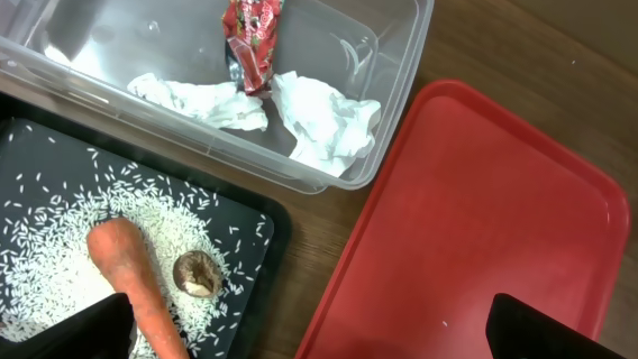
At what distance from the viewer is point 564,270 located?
412 millimetres

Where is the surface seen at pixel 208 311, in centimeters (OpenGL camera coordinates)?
(-9.7, -11.6, -31.7)

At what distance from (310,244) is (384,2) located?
23.0 centimetres

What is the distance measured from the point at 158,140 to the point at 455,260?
0.316 m

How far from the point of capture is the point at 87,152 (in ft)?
1.015

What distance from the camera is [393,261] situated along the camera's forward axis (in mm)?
365

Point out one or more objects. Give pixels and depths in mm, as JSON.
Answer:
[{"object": "carrot", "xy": [139, 296], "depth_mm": 279}, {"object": "tub", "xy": [403, 71], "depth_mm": 286}, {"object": "black tray", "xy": [278, 230], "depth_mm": 338}]

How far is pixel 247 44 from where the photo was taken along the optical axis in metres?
0.338

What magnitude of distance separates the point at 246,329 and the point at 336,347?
0.087m

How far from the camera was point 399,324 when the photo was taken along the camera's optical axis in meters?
0.358

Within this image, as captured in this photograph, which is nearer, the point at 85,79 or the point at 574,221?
the point at 85,79

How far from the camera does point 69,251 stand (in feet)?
0.973

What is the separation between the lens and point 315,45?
0.373 m

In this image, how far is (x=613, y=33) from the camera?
47.8 centimetres

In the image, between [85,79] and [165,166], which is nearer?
[85,79]

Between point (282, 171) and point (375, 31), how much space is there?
0.178m

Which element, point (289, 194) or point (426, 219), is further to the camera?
point (426, 219)

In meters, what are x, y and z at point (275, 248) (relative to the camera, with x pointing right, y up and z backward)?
(-0.040, -0.064, -0.335)
